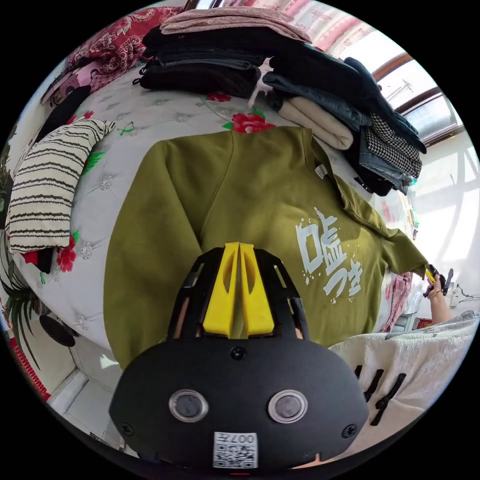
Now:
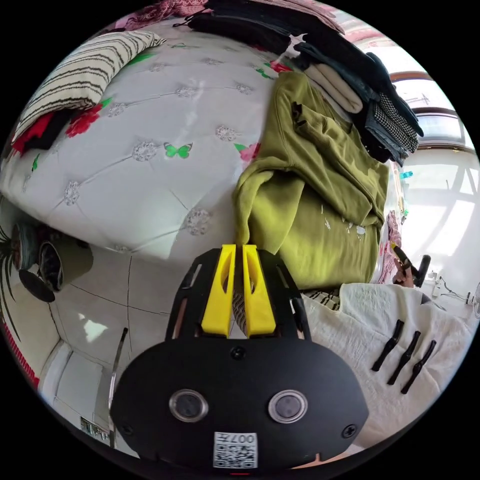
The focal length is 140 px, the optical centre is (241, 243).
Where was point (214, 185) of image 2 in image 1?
hidden
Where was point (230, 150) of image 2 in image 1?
hidden
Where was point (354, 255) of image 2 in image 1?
[341, 333]
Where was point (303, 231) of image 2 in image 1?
hidden
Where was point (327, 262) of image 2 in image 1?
hidden
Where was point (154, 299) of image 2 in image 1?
hidden
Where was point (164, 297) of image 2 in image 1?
hidden
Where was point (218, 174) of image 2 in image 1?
hidden
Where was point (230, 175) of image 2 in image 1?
hidden
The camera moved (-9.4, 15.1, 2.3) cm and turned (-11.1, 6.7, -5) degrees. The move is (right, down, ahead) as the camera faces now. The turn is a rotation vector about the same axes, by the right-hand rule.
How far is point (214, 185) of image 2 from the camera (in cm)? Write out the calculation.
In image 1: hidden, so can't triangulate
Estimated depth ~ 15.7 cm
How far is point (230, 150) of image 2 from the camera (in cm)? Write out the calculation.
In image 1: hidden, so can't triangulate
Estimated depth ~ 16.3 cm
